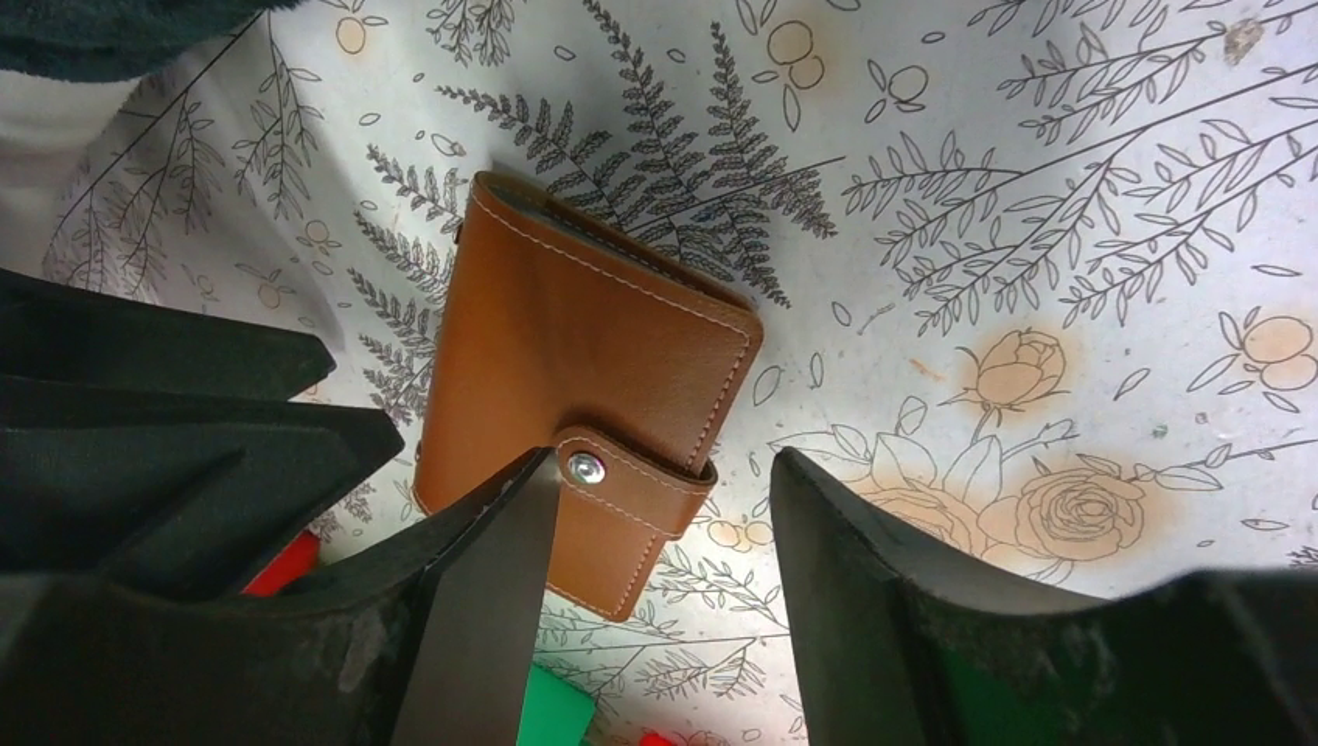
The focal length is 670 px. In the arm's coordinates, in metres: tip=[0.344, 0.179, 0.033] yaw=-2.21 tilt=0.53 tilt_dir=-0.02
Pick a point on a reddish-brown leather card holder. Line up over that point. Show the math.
Reddish-brown leather card holder: pixel (602, 342)
Going straight down, the gripper lands at: (677, 438)
Offset right in the image ~ -0.017 m
Offset up in the image ~ 0.023 m
Image right, in the arm's axes = (cos(yaw), sin(yaw)) = (cos(-2.21), sin(-2.21)) = (-0.597, -0.803)
Image up, in the arm's axes = (-sin(yaw), cos(yaw)) = (0.803, -0.597)
Move = offset right * image right + offset up * image up = -0.017 * (-0.597, -0.803) + 0.023 * (0.803, -0.597) = (0.029, 0.000) m
Goal = tip + move = (0.344, 0.179) + (0.029, 0.000) = (0.373, 0.179) m
Length of the move = sqrt(0.029**2 + 0.000**2) = 0.029 m
Already lined up (within 0.02 m)? 0.029 >= 0.02, so no
